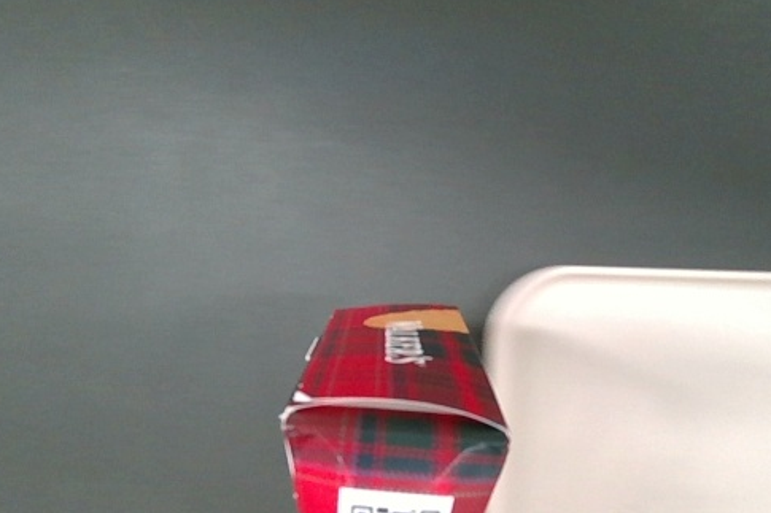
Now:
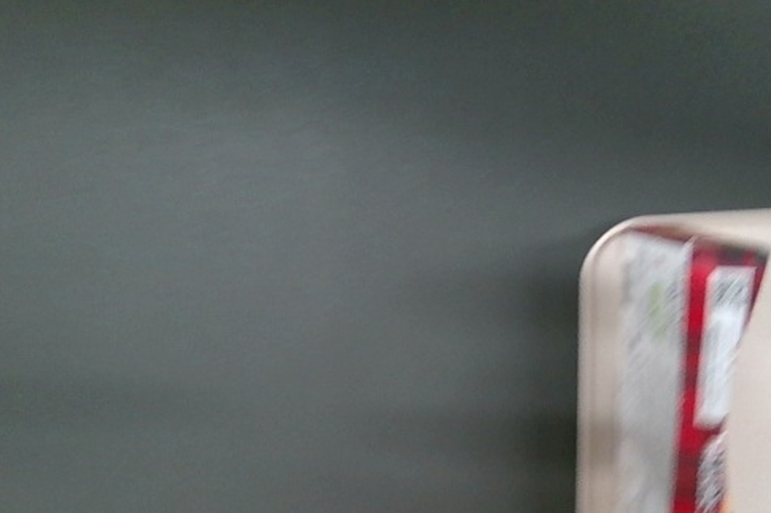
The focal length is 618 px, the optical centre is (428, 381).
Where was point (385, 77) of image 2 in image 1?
[225, 47]
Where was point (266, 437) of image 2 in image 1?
out of view
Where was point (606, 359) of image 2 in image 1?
[514, 454]
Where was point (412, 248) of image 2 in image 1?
[255, 283]
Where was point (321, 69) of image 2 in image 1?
[138, 28]
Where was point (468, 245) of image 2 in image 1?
[331, 285]
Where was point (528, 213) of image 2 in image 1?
[415, 248]
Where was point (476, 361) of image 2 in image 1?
hidden
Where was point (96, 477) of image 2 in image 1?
out of view
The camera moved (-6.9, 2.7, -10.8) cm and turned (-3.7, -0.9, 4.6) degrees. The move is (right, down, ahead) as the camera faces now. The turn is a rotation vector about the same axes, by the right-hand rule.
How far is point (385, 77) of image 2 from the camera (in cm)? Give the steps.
Match in image 1: (225, 47)
Lens distortion: small
With the camera's turn undone = (225, 47) rotated by (3.7, 0.9, -4.6) degrees = (200, 13)
Disparity in x = 200 - 385 = -185 px
Pixels from centre = 200 - 428 = -228 px
Depth = (focal length × move right - pixels from centre × move ahead) / disparity = (618 × (-6.9) - (-228) × (-10.8)) / (-185) = (-4264.2 - 2462.4) / (-185) = -6726.6 / (-185) = 36.4 cm
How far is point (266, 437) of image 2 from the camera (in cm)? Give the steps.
Match in image 1: out of view, so can't triangulate
Estimated depth ≈ 42.9 cm
